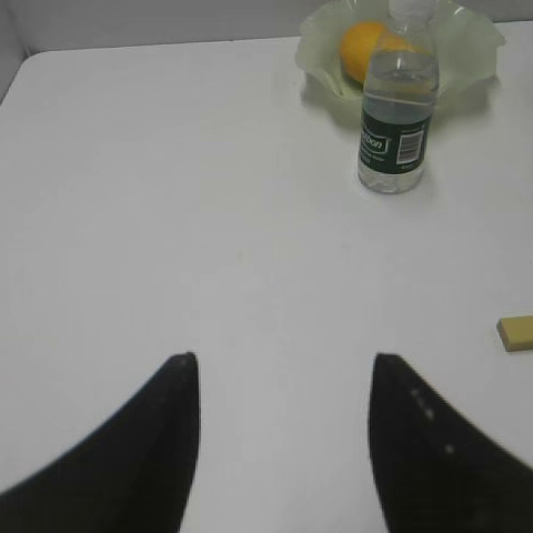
Along the approach axis, how far is the bottle @ (402, 72) ahead of the jaws?
(A) 13.3 inches
(B) 7.9 inches
A
From this vantage point, how far off is the yellow eraser?
(A) 59.1 inches
(B) 7.6 inches
(C) 15.0 inches
(D) 29.8 inches
C
Please tell me if, in the camera image, the end effector must shift up or down to be aimed at the bottle @ (402, 72).
(A) down
(B) up
B
Please say if the yellow eraser is on the left or right of the tool.
(A) right
(B) left
A
Looking at the image, how far left or right of the fingertips is the bottle @ (402, 72)?
(A) left 3.7 inches
(B) right 3.7 inches
B
